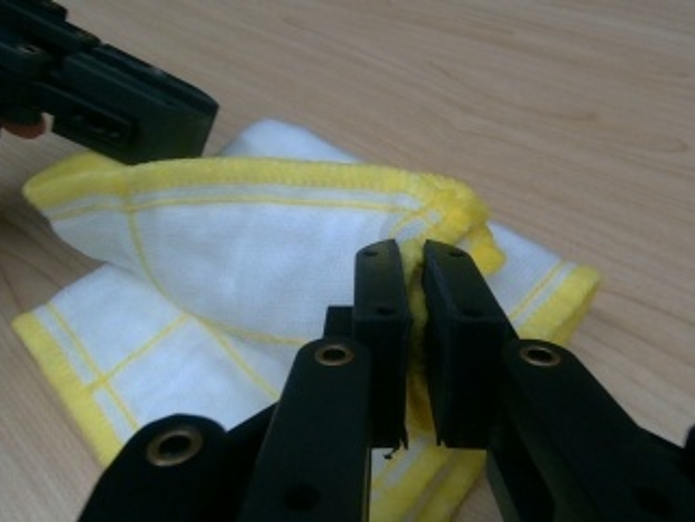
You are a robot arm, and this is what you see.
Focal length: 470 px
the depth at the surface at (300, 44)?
29.9 cm

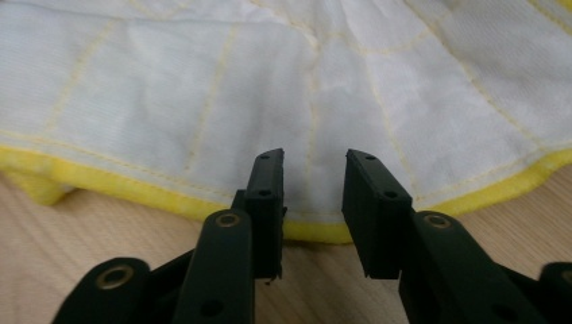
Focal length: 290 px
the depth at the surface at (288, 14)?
15.9 cm

